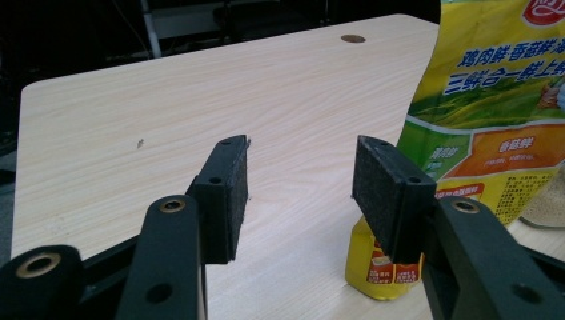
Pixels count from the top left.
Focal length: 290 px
What's the depth to the spot at pixel [468, 67] (meters)?
approx. 0.095 meters

Can you tell how far the spot at pixel [264, 194] is from the camera (meters)?
approx. 0.263 meters

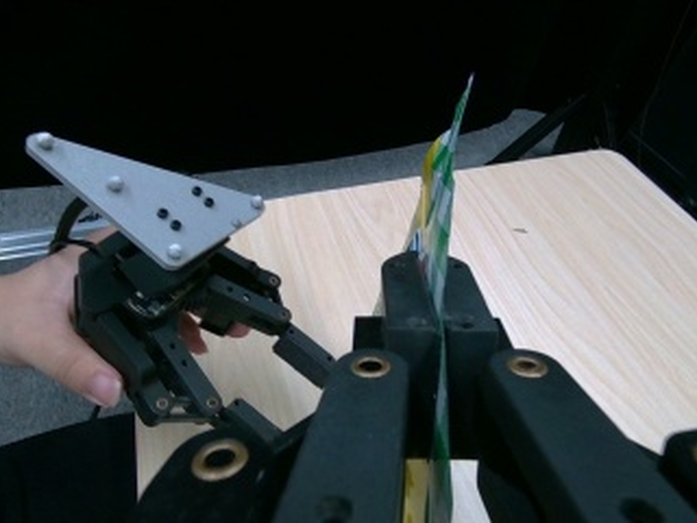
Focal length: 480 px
What's the depth to the spot at pixel [552, 229] (meters)?
approx. 0.492 meters

Can you tell how far the spot at pixel [602, 199] is from the camera (meters)?
approx. 0.533 meters

